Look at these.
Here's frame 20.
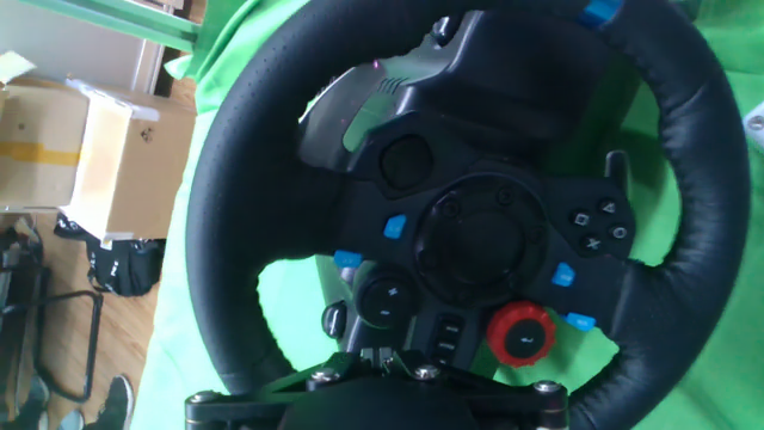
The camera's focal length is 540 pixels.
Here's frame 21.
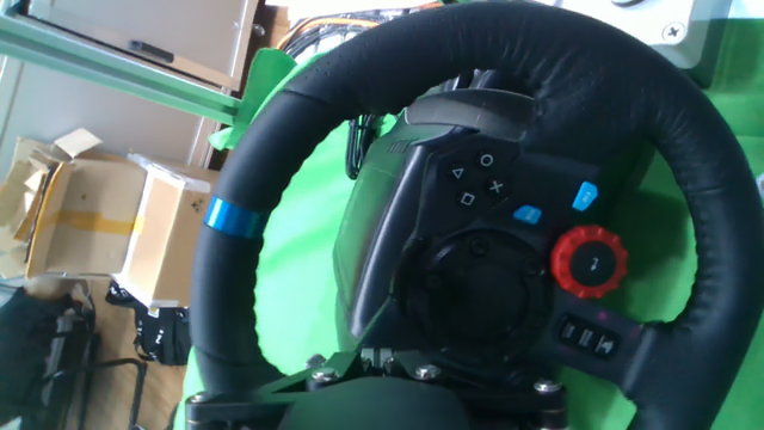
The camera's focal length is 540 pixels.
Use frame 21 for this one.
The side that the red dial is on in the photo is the right.
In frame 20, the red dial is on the right.
